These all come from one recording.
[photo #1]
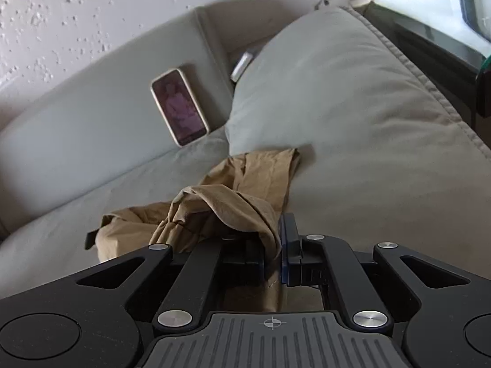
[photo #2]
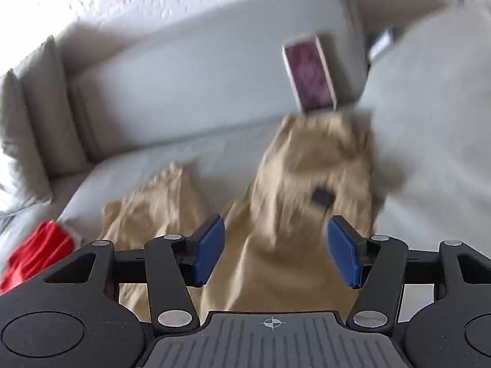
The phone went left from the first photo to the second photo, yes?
No
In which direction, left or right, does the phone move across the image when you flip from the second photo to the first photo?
Left
